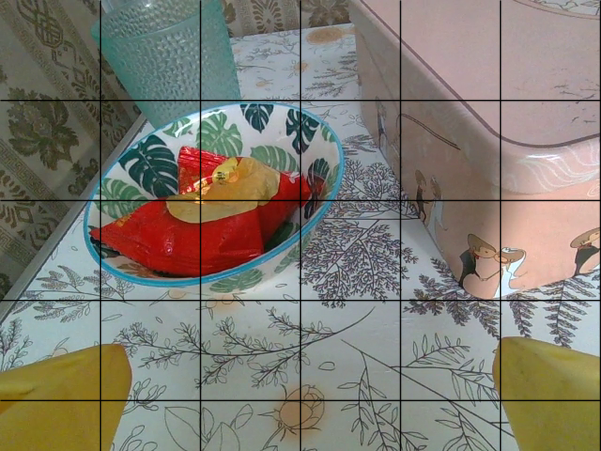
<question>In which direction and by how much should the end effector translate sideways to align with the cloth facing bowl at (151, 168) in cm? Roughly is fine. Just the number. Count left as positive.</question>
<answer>9</answer>
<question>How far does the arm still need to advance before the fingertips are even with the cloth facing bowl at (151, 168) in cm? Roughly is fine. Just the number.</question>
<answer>13</answer>
